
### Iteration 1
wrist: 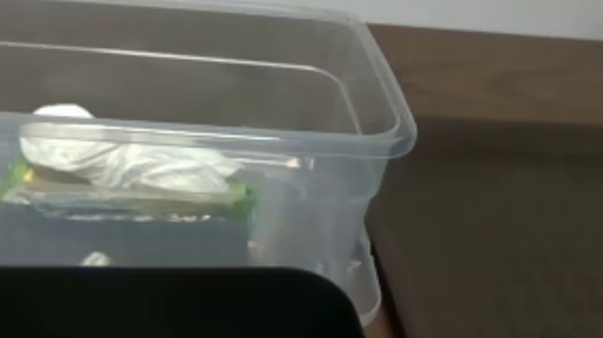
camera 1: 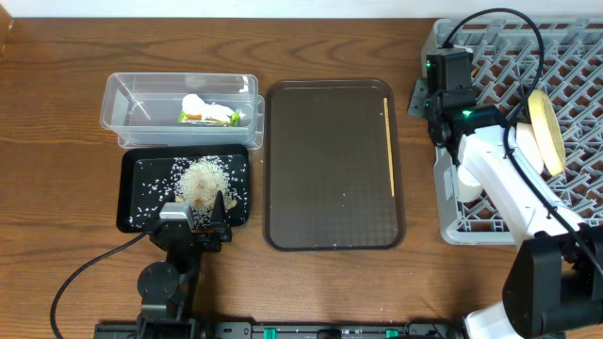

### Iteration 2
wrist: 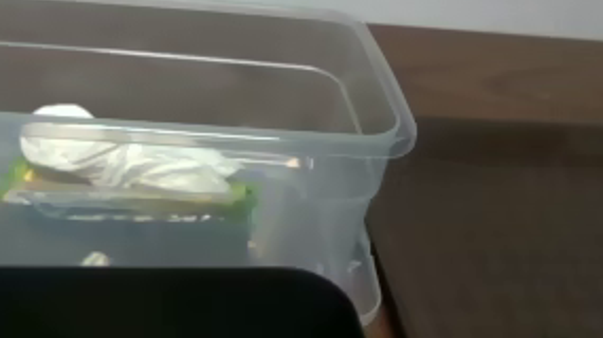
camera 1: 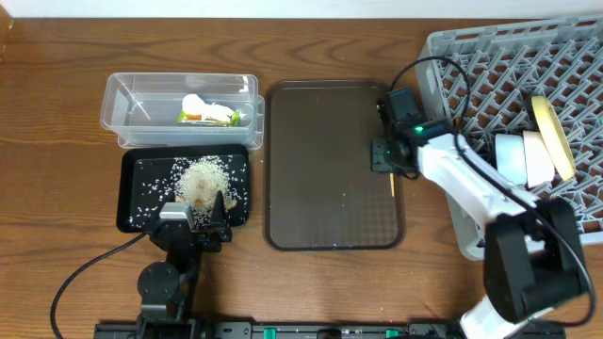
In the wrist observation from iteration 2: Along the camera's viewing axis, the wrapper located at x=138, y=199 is 27.1 cm out.
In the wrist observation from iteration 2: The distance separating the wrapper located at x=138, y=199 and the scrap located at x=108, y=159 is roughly 2.2 cm.
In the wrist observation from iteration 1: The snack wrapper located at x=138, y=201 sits 27.2 cm from the camera.
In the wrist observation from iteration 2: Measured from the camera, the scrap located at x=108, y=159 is 25.9 cm away.
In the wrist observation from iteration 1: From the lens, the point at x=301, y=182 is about 27.8 cm away.
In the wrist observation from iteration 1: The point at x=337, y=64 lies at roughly 35.7 cm from the camera.
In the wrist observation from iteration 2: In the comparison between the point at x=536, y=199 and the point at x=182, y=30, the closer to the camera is the point at x=182, y=30.
